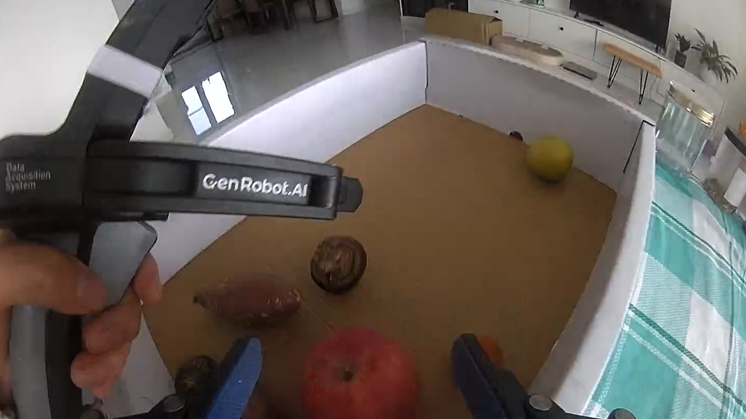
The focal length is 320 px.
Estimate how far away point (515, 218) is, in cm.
26.1
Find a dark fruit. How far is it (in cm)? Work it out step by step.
Location: (338, 262)
Endpoints: (325, 290), (351, 237)
Size in pixels = √((351 − 325)² + (290 − 237)²) = 59 px
Real size ≈ 4.1 cm
Depth = focal length × real size ÷ size in pixels = 320 × 4.1 ÷ 59 = 22.2 cm
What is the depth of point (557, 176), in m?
0.264
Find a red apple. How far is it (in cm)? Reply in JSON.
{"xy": [360, 386], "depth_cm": 14.7}
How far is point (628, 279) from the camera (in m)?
0.109
